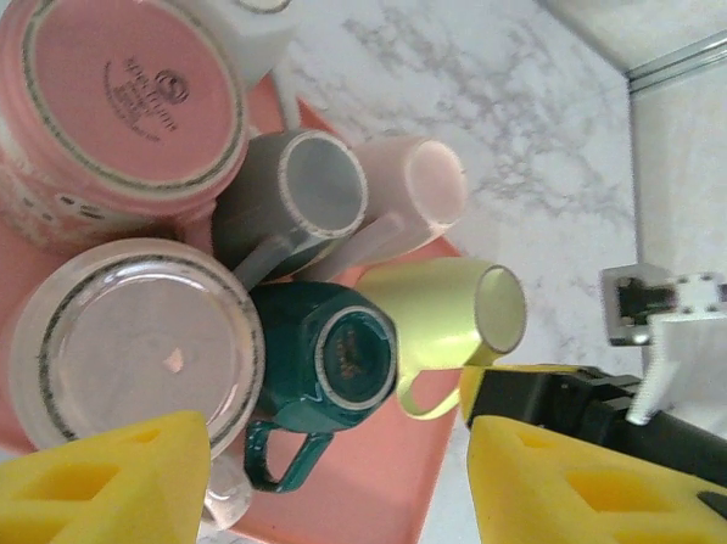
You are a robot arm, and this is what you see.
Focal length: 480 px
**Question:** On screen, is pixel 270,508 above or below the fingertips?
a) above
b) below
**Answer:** b) below

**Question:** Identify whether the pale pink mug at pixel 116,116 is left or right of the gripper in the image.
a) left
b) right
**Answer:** a) left

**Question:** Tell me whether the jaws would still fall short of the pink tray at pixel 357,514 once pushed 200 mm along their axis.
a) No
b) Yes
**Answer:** a) No

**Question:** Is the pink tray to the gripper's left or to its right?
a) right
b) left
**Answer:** a) right

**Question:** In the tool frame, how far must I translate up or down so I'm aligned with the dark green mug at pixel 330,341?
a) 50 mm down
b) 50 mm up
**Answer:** a) 50 mm down

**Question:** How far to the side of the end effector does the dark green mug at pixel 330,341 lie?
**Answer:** 5 mm left

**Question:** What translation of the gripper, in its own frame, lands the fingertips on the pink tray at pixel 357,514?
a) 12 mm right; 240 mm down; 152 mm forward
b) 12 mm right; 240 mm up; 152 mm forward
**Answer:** a) 12 mm right; 240 mm down; 152 mm forward

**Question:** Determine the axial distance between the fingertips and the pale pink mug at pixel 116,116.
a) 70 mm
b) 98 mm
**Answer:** b) 98 mm

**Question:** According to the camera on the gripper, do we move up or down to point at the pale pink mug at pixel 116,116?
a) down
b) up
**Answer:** b) up

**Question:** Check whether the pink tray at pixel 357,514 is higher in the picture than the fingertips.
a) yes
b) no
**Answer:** b) no

